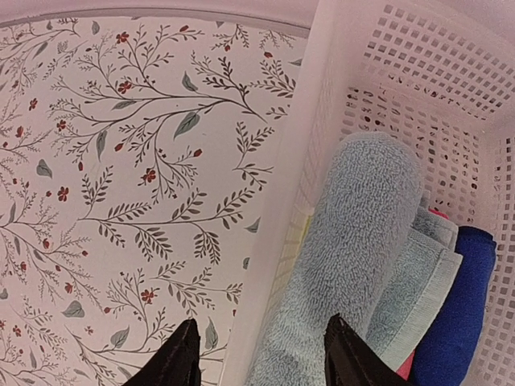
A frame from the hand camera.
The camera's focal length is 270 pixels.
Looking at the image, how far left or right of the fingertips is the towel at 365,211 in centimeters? right by 5.2 cm
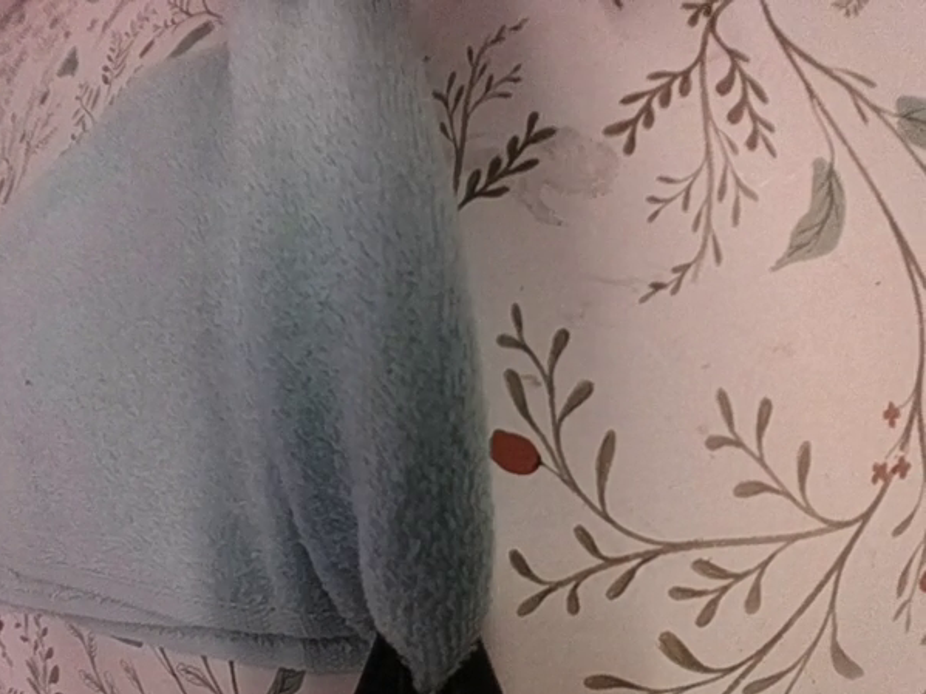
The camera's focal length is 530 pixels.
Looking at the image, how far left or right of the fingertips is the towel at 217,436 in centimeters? left by 4.7 cm
